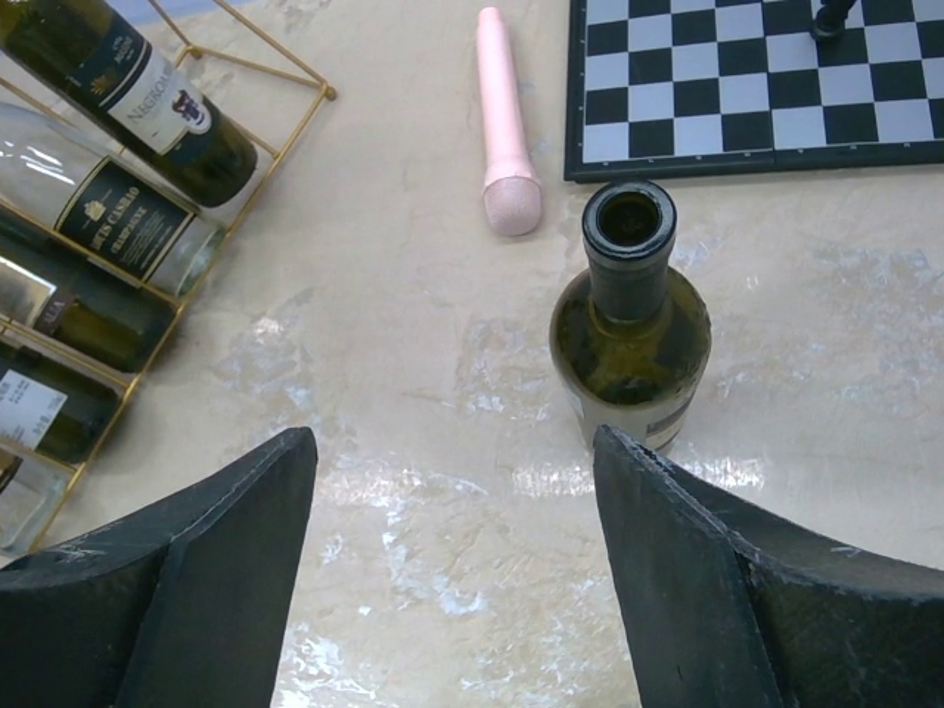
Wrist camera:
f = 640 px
Robot, how far are your fingertips from the pink microphone? [centimetres] A rough figure will do. Digits only.
Answer:
39
